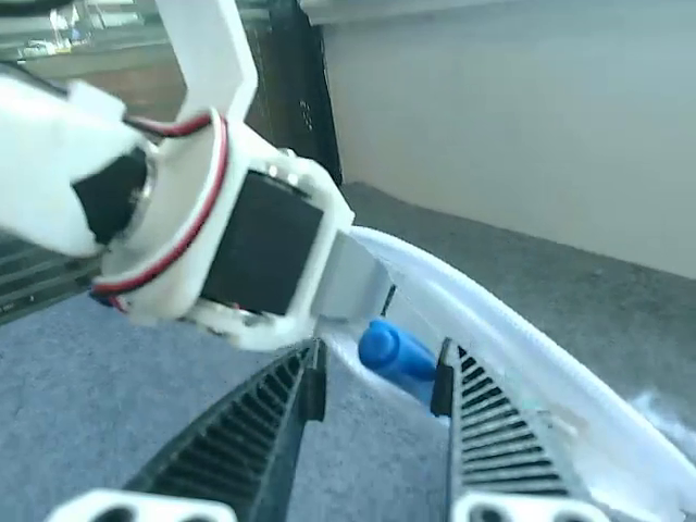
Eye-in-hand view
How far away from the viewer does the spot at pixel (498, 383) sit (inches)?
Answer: It's 4.3 inches away.
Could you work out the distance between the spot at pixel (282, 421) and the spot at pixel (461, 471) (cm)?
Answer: I get 3.6 centimetres.
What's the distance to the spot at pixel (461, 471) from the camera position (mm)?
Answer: Maybe 83 millimetres.
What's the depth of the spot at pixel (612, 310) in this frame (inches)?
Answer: 16.5 inches, roughly.
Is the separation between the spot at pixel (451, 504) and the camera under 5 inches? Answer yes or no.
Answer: Yes
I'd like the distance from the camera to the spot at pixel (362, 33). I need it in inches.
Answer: Roughly 23.7 inches.
